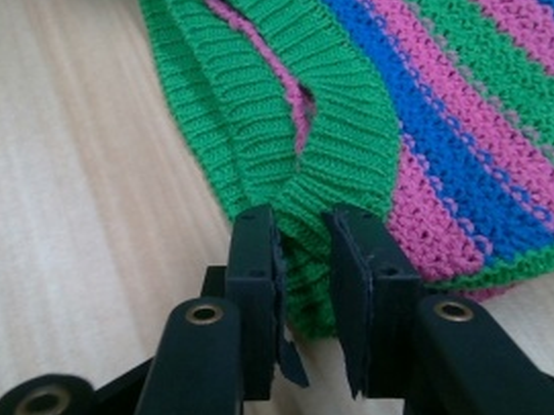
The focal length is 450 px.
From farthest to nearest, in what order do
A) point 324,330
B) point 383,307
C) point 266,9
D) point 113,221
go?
point 266,9 → point 113,221 → point 324,330 → point 383,307

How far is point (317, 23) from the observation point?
5.29 inches

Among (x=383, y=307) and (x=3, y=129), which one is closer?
(x=383, y=307)

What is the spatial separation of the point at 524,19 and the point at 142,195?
12.6 cm

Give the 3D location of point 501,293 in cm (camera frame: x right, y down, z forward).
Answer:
(5.4, 2.1, 10.8)

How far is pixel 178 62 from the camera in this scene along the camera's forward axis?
133 mm

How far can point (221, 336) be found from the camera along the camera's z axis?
2.40 inches

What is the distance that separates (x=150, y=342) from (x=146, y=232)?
0.029 m

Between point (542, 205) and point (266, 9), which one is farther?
point (266, 9)

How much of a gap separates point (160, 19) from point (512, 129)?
0.373 ft

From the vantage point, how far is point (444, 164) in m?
0.105

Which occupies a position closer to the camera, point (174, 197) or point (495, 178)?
point (495, 178)

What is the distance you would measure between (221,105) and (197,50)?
0.081 ft

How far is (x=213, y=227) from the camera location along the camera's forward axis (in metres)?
0.116

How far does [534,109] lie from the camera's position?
11.5 centimetres

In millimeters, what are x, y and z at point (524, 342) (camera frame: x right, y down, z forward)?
(62, 34, 112)

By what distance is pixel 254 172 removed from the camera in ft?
0.343

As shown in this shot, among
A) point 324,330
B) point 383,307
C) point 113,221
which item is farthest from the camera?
point 113,221

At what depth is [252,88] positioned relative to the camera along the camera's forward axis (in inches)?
4.71

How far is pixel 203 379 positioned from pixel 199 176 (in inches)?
2.67

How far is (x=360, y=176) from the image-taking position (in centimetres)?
10.0

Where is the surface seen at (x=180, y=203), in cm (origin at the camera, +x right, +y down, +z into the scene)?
(-2.6, -0.1, 12.1)

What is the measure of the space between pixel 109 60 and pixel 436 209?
11.0 cm
